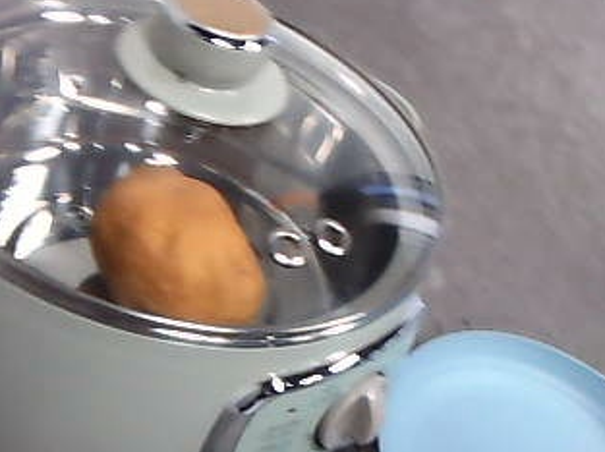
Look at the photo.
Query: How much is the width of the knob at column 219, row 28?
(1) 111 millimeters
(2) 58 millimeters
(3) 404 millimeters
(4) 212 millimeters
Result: 2
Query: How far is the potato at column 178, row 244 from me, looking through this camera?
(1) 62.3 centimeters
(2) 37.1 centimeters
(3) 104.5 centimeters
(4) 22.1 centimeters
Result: 2
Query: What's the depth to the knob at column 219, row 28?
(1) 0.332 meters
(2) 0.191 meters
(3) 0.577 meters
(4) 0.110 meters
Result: 1
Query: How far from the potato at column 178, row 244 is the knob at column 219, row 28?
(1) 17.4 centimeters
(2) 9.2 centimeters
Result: 2
